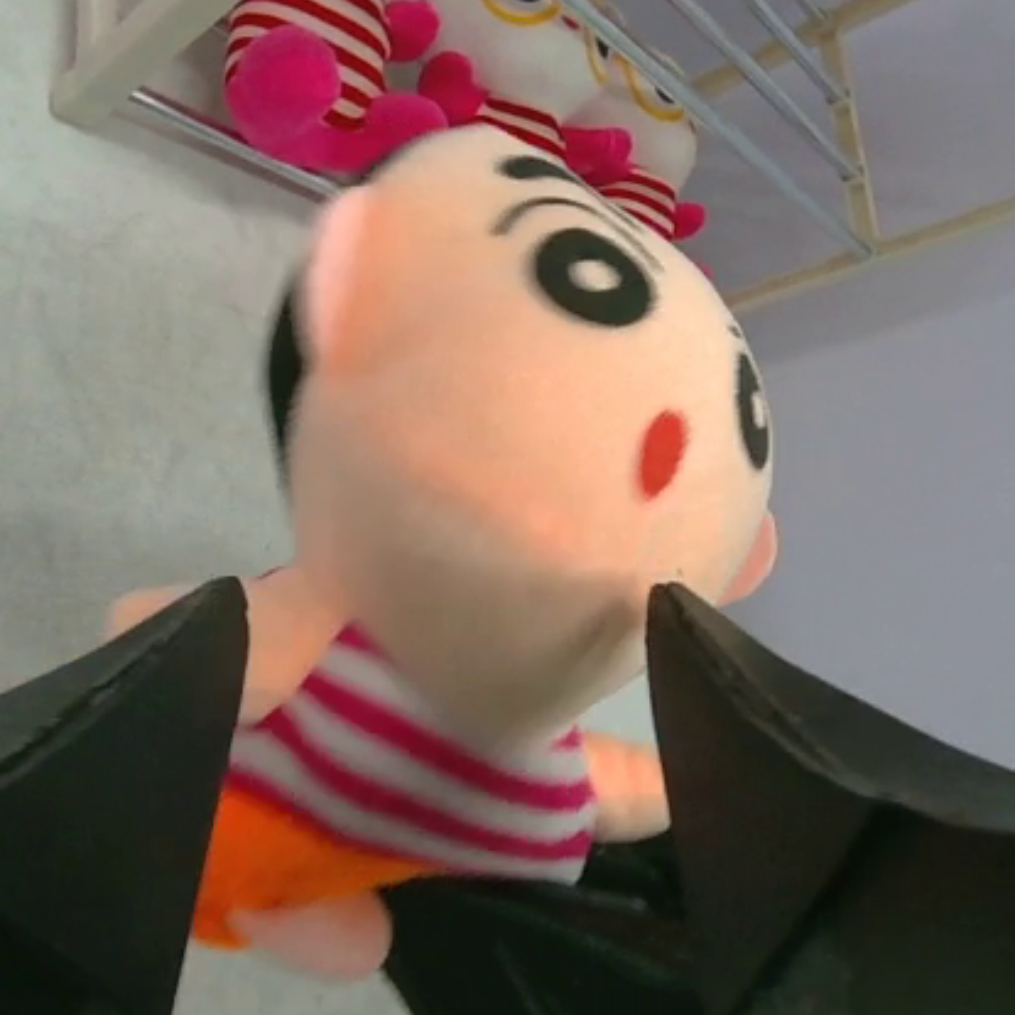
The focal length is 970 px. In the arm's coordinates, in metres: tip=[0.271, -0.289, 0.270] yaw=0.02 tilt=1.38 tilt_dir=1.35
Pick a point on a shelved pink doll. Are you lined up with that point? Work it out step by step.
Shelved pink doll: pixel (317, 35)
Going straight down, the gripper lands at: (433, 603)
Error right in the picture ≈ 0.070 m (measured parallel to the ground, though from here the point appears left of the landing spot)
Error up in the picture ≈ 0.270 m
Picture right, in the arm's axes = (cos(yaw), sin(yaw)) = (cos(0.02), sin(0.02)) = (1.000, 0.020)
Picture up, in the arm's axes = (-sin(yaw), cos(yaw)) = (-0.020, 1.000)
Move = error right * picture right + error up * picture up = 0.070 * (1.000, 0.020) + 0.270 * (-0.020, 1.000) = (0.065, 0.271) m
Target = tip + move = (0.271, -0.289) + (0.065, 0.271) = (0.336, -0.018) m
Distance to move = sqrt(0.065^2 + 0.271^2) = 0.279 m
Lined up (within 0.02 m)? 0.279 >= 0.02, so no
